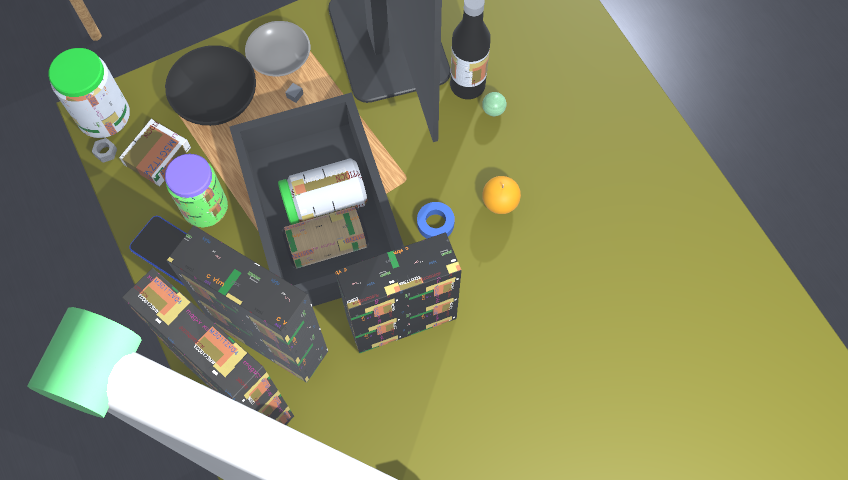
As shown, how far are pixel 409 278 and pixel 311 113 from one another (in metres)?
0.40

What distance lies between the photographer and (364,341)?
138.4 centimetres

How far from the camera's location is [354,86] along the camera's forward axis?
159.4 cm

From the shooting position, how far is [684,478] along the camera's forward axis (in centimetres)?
136.2

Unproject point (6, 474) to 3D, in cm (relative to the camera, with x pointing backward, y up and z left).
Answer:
(-207.5, -51.1, 91.0)

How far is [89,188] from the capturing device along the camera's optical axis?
233.3 centimetres

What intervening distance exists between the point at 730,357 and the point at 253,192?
0.76 metres

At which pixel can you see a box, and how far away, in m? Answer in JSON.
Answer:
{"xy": [154, 151], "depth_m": 1.528}

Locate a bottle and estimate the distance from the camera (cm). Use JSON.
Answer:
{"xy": [470, 52], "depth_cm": 146.7}

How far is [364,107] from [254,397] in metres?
0.60

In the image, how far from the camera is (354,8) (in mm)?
1653

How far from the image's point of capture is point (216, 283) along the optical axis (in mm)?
1189

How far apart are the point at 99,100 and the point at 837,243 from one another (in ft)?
5.60

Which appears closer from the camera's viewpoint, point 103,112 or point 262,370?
point 262,370

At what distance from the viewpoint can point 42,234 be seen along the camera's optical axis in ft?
7.50

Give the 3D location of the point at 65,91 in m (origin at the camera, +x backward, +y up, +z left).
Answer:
(-1.439, 0.224, 0.542)

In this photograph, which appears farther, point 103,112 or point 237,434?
point 103,112

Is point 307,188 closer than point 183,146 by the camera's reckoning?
Yes

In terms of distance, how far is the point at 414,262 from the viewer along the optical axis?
49.41 inches
